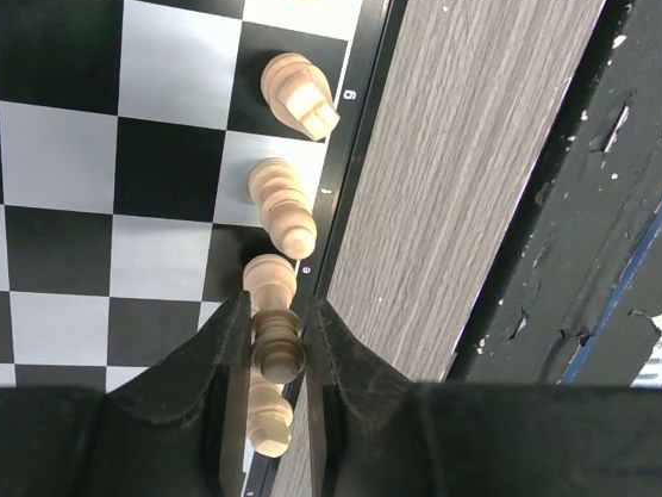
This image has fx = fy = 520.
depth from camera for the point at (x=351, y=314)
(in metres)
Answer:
0.226 metres
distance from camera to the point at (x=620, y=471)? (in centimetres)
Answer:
3.3 centimetres
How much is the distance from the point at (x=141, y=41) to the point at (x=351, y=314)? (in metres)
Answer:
0.138 metres
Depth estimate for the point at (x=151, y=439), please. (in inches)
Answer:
1.7 inches
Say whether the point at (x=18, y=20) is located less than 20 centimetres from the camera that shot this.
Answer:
Yes
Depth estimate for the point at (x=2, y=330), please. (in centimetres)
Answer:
16.7 centimetres
